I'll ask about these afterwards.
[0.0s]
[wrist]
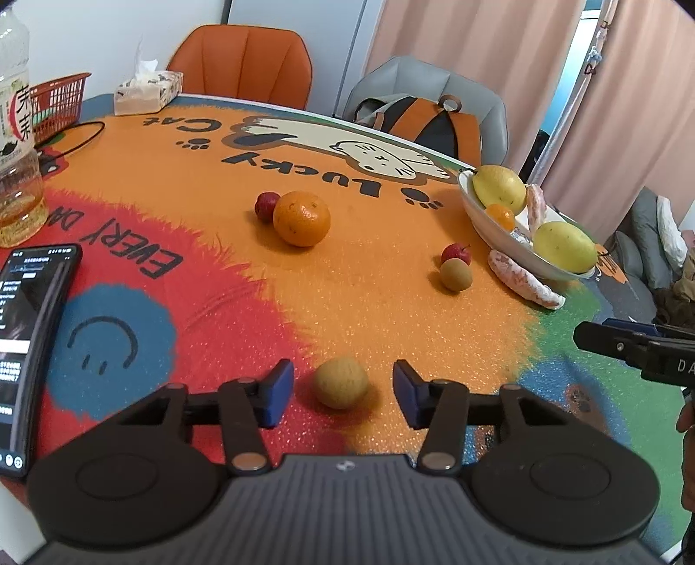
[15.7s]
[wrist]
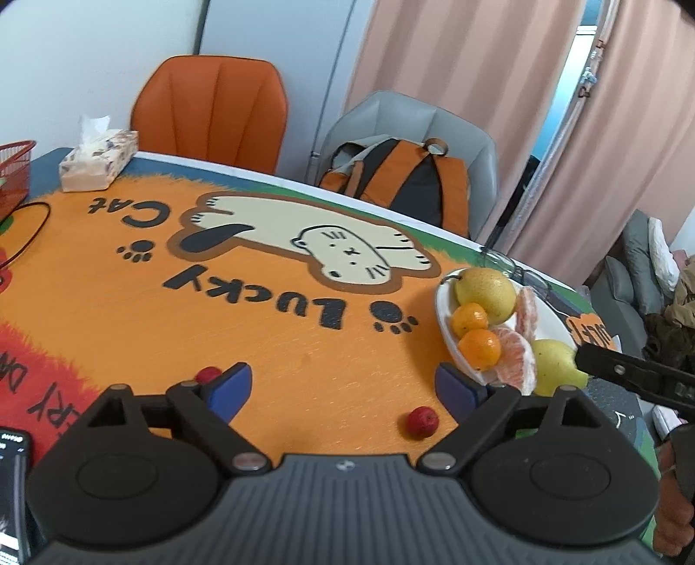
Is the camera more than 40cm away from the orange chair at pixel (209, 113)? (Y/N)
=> Y.
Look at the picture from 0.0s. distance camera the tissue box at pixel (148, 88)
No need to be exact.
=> Somewhere near 37cm.
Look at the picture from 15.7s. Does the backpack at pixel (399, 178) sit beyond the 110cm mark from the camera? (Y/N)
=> N.
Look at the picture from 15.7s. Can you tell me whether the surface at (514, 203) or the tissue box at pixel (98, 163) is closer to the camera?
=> That would be the tissue box at pixel (98, 163).
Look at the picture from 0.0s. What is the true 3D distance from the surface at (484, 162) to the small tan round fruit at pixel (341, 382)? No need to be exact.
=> Estimated: 83cm.
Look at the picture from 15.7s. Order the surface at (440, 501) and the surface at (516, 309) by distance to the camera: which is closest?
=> The nearer one is the surface at (440, 501).
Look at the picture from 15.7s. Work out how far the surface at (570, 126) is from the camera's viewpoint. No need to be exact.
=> Somewhere near 115cm.
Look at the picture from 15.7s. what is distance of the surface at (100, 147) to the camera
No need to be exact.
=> Roughly 34cm.
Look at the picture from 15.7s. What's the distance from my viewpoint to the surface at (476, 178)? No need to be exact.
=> The surface at (476, 178) sits about 75cm away.
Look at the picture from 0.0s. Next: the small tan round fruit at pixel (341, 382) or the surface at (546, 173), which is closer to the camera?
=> The small tan round fruit at pixel (341, 382) is in front.
